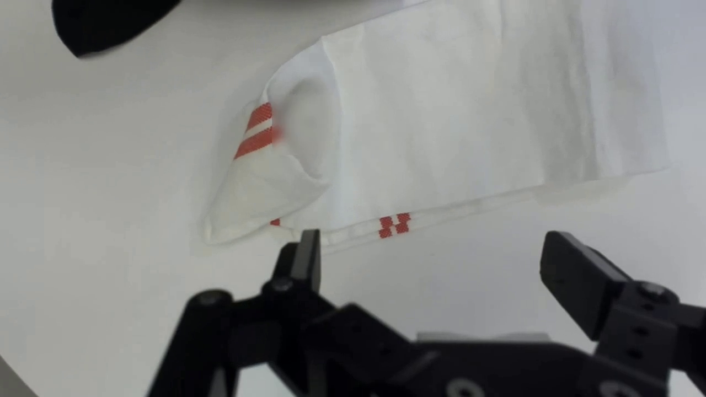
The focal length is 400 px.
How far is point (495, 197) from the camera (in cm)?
31.2
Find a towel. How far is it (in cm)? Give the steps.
Location: (459, 103)
Edges: (231, 163), (652, 58)
Size in pixels = √((652 - 231)² + (163 - 58)²) = 434 px
Physical size ≈ 31.4 cm
Depth = focal length × physical size / size in pixels = 400 × 31.4 / 434 = 28.9 cm
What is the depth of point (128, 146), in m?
0.358
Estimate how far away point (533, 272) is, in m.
0.321
